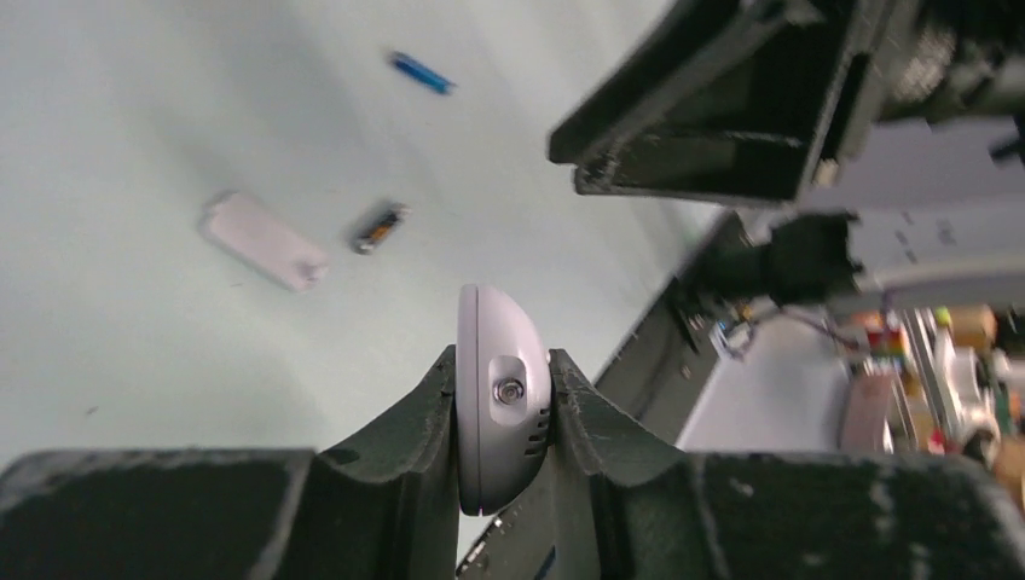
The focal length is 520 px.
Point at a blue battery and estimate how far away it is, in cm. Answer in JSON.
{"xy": [404, 61], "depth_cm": 34.1}
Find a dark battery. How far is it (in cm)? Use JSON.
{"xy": [368, 241], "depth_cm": 31.0}
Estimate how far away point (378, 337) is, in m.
0.313
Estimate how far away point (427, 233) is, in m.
0.344
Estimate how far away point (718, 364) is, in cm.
58.0
